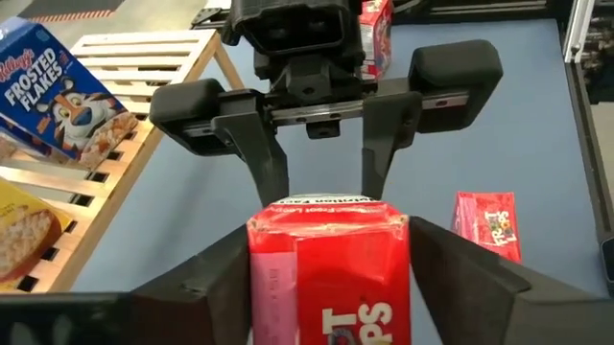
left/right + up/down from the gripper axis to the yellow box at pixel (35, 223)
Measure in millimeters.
left 242 mm; down 72 mm

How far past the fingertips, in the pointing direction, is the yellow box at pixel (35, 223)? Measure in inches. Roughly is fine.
about 5 in

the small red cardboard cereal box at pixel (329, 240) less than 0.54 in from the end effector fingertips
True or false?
false

